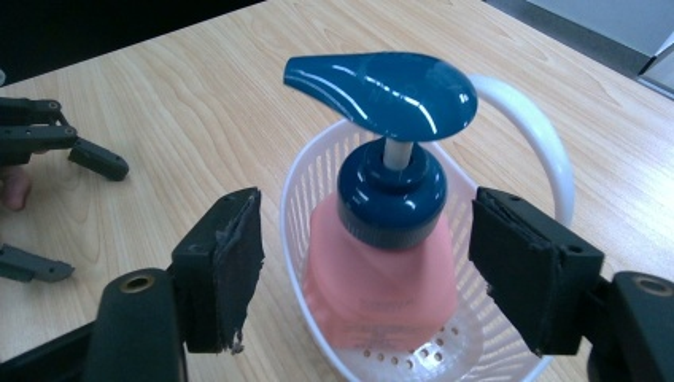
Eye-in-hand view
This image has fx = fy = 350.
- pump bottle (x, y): (382, 271)
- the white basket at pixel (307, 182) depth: 17.6 cm.
